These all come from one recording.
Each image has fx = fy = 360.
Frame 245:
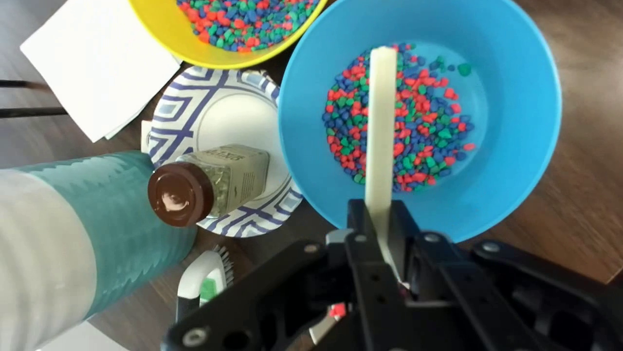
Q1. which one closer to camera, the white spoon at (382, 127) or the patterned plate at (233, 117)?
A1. white spoon

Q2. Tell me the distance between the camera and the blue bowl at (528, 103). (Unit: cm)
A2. 22.6

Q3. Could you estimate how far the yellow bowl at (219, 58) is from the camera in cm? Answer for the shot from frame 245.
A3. 27.5

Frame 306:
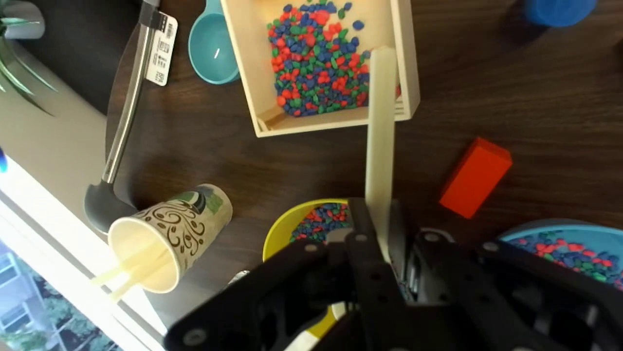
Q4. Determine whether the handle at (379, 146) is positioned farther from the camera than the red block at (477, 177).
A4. nope

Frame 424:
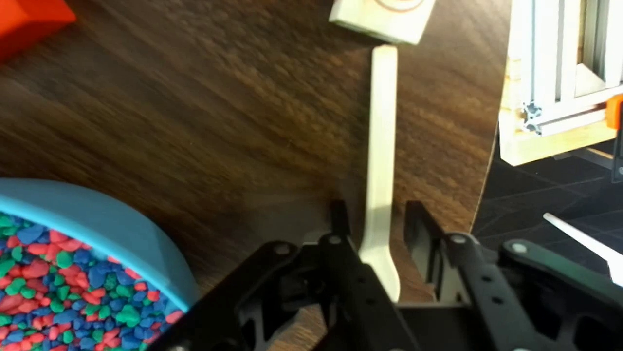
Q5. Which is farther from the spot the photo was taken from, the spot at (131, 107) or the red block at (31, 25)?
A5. spot at (131, 107)

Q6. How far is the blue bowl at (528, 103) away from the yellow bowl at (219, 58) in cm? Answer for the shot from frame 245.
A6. 21.9

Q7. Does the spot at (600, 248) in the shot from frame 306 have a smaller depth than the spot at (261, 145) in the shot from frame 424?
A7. nope

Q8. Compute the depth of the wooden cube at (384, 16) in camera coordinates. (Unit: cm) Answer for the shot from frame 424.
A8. 11.6

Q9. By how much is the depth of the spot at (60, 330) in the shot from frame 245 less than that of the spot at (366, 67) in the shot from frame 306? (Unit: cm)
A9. 6.5

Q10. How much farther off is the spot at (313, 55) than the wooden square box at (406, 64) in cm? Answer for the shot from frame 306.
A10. 6.5

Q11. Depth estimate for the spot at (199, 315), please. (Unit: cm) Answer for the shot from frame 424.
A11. 8.9

